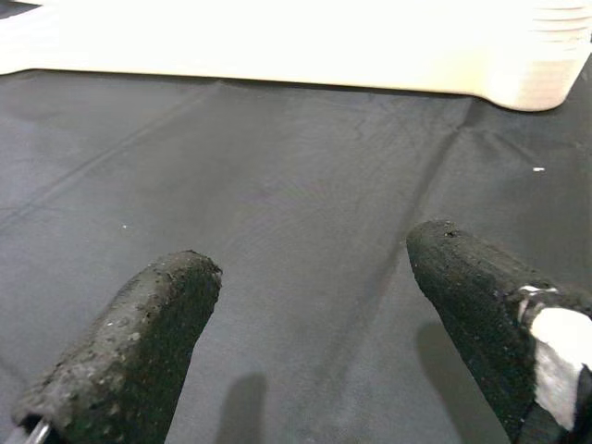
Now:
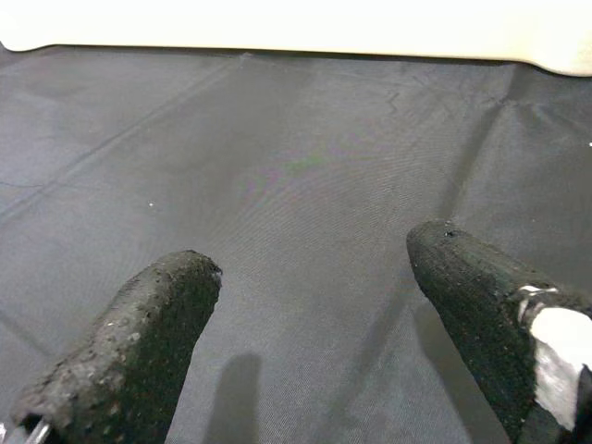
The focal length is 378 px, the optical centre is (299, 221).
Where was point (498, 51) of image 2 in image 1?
[455, 82]
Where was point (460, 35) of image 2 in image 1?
[420, 67]
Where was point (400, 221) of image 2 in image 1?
[361, 241]
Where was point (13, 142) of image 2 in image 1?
out of view
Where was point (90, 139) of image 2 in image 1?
[67, 162]
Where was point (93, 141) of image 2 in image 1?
[71, 164]
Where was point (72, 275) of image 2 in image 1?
[44, 296]
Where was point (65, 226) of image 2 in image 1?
[39, 247]
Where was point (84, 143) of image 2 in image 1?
[61, 166]
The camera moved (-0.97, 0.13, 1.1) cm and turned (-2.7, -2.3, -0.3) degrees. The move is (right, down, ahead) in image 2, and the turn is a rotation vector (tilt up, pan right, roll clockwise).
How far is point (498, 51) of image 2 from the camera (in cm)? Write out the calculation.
Match in image 1: (455, 82)
Lens distortion: small
Without the rotation = (455, 82) rotated by (2.7, 2.3, 0.3) degrees = (477, 60)
Parallax in x = 477 - 498 = -21 px
Pixels from centre = 477 - 299 = 178 px
Depth = (focal length · move right - pixels from centre · move ahead) / parallax = (378 · (-0.97) - 178 · 1.1) / (-21) = (-366.66 - 195.8) / (-21) = -562.46 / (-21) = 26.8 cm
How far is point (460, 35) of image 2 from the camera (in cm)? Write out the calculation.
Match in image 1: (420, 67)
Lens distortion: small
Without the rotation = (420, 67) rotated by (2.7, 2.3, 0.3) degrees = (441, 44)
Parallax in x = 441 - 460 = -19 px
Pixels from centre = 441 - 299 = 142 px
Depth = (focal length · move right - pixels from centre · move ahead) / parallax = (378 · (-0.97) - 142 · 1.1) / (-19) = (-366.66 - 156.2) / (-19) = -522.86 / (-19) = 27.5 cm
